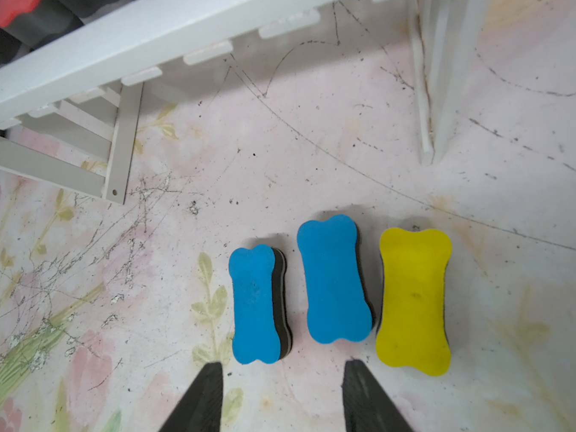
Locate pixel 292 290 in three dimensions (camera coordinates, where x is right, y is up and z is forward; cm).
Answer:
(0.3, -4.9, 20.5)

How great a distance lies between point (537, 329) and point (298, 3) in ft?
0.600

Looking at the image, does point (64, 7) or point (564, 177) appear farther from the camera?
point (564, 177)

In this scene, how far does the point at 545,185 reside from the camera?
0.164 meters

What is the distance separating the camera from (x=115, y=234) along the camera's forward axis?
285mm

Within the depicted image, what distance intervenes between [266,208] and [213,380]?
15.2 centimetres

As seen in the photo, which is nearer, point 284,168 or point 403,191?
point 403,191

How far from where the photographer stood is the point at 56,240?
32.0 centimetres

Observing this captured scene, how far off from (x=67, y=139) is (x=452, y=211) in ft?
1.009

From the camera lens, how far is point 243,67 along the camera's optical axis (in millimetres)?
268

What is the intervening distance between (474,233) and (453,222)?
0.012 meters

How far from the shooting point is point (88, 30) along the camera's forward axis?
10.9 centimetres

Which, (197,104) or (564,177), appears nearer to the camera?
(564,177)

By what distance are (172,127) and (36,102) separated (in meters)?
0.166

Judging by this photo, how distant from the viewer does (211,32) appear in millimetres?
90

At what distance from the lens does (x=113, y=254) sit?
280 millimetres

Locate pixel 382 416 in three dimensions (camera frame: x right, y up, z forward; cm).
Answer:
(2.3, -4.5, 7.0)

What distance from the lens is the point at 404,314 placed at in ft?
0.516

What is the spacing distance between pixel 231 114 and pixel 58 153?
25.9 cm

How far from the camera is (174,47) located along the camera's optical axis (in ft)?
0.313

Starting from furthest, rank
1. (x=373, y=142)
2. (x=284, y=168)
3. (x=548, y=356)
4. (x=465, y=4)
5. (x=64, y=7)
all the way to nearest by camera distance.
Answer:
(x=284, y=168) → (x=373, y=142) → (x=548, y=356) → (x=64, y=7) → (x=465, y=4)

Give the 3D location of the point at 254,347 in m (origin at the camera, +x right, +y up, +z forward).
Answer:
(-0.022, -0.079, 0.186)

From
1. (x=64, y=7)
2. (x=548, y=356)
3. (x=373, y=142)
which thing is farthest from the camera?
(x=373, y=142)
